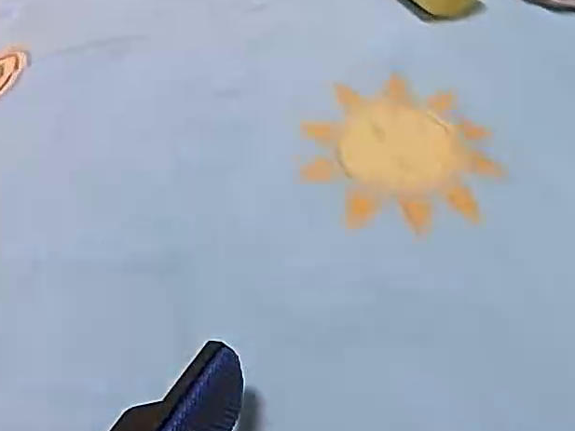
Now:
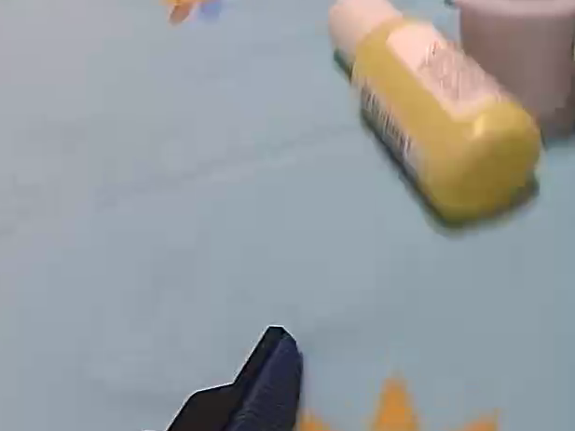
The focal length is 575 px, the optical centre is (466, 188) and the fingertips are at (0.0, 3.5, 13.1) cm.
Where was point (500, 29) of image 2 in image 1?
out of view
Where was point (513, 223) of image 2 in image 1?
[470, 21]
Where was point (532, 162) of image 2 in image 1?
out of view
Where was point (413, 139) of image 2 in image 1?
out of view
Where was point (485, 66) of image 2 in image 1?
out of view
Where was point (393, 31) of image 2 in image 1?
out of view
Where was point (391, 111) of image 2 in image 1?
out of view
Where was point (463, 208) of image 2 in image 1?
[437, 12]
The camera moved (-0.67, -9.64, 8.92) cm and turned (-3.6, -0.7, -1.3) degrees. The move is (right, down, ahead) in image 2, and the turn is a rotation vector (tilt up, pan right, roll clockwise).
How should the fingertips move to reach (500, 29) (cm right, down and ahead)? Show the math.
In image 1: out of view, so can't triangulate
Depth by eye ≈ 14.1 cm
Right of the camera = (x - centre x) · depth / focal length = (500 - 466) · 14.1 / 575 = 0.8 cm
Down from the camera = (y - centre y) · depth / focal length = (29 - 188) · 14.1 / 575 = -3.9 cm
From the fingertips = (right, down, depth) - fingertips = (0.8, -3.9, 14.1) - (0.0, 3.5, 13.1) = (0.8, -7.4, 1.0) cm
Between the fingers? no
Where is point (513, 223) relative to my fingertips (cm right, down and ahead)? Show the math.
In image 1: (470, 21)
Lens distortion: small
Without the rotation = (470, 21) rotated by (3.6, 0.7, 1.3) degrees = (481, -19)
Disparity in y = -19 - 223 = -242 px
Pixels from centre = -19 - 188 = -207 px
Depth = (focal length · move down - pixels from centre · move ahead) / disparity = (575 · (-9.64) - (-207) · 8.92) / (-242) = (-5543 - (-1846.44)) / (-242) = -3696.56 / (-242) = 15.3 cm
Right of the camera = (x - centre x) · depth / focal length = (513 - 466) · 15.3 / 575 = 1.3 cm
Down from the camera = (y - centre y) · depth / focal length = (223 - 188) · 15.3 / 575 = 0.9 cm
From the fingertips = (right, down, depth) - fingertips = (1.3, 0.9, 15.3) - (0.0, 3.5, 13.1) = (1.3, -2.6, 2.2) cm
Between the fingers? no
